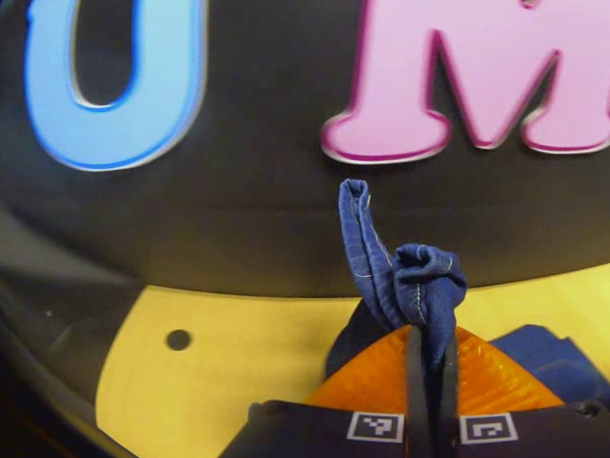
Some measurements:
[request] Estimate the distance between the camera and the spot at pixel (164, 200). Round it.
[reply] From the viewpoint of this photo, the spot at pixel (164, 200) is 0.40 m away.
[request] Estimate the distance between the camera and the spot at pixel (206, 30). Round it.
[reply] From the viewpoint of this photo, the spot at pixel (206, 30) is 0.24 m away.
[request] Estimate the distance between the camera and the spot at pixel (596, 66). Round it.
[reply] From the viewpoint of this photo, the spot at pixel (596, 66) is 0.19 m away.
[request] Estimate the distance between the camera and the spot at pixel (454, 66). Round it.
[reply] From the viewpoint of this photo, the spot at pixel (454, 66) is 0.23 m away.
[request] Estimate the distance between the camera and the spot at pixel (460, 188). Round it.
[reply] From the viewpoint of this photo, the spot at pixel (460, 188) is 0.33 m away.
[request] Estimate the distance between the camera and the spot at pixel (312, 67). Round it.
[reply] From the viewpoint of this photo, the spot at pixel (312, 67) is 0.26 m away.
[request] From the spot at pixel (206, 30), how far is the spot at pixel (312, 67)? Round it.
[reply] Between the spot at pixel (206, 30) and the spot at pixel (312, 67), the distance is 0.12 m.
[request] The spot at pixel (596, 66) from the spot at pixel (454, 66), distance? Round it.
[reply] The direct distance between the spot at pixel (596, 66) and the spot at pixel (454, 66) works out to 0.17 m.
